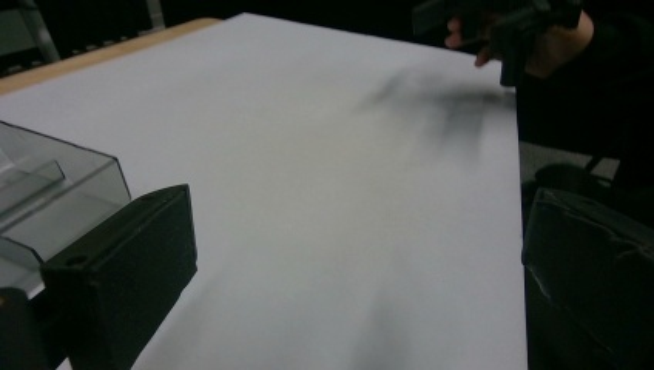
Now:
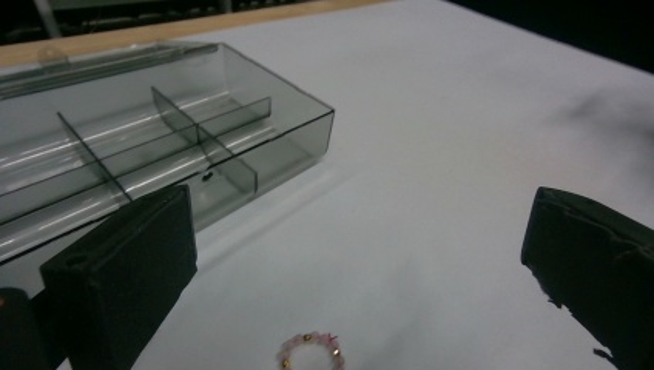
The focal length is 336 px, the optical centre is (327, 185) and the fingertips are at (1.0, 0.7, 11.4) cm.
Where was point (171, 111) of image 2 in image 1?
out of view
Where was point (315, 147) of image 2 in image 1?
[116, 195]
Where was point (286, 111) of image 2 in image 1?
[77, 169]
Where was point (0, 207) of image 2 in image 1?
out of view
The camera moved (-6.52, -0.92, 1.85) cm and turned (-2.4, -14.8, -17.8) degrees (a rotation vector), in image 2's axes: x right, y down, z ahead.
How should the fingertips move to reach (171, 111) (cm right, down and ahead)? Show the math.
Match in image 1: out of view, so can't triangulate
Depth ≈ 23.3 cm
Right of the camera = (x - centre x) × depth / focal length = (171 - 327) × 23.3 / 336 = -10.8 cm
Down from the camera = (y - centre y) × depth / focal length = (111 - 185) × 23.3 / 336 = -5.1 cm
Offset = (right, down, depth) - fingertips = (-10.8, -5.1, 23.3) - (1.0, 0.7, 11.4) = (-11.8, -5.8, 11.9) cm
If I closed now, would that point be between the fingertips? no
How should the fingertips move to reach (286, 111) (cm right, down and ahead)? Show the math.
Match in image 1: (77, 169)
Lens distortion: small
With the camera's turn undone = (77, 169) rotated by (2.4, 14.8, 17.8) degrees = (206, 104)
Parallax in x = 206 - 286 = -80 px
Pixels from centre = 206 - 327 = -121 px
Depth = (focal length × move right - pixels from centre × move ahead) / parallax = (336 × (-6.52) - (-121) × 1.85) / (-80) = (-2190.72 - (-223.85)) / (-80) = -1966.87 / (-80) = 24.6 cm
Right of the camera = (x - centre x) × depth / focal length = (286 - 327) × 24.6 / 336 = -3.0 cm
Down from the camera = (y - centre y) × depth / focal length = (111 - 185) × 24.6 / 336 = -5.4 cm
Offset = (right, down, depth) - fingertips = (-3.0, -5.4, 24.6) - (1.0, 0.7, 11.4) = (-4.0, -6.1, 13.2) cm
If I closed now, would that point be between the fingertips? no
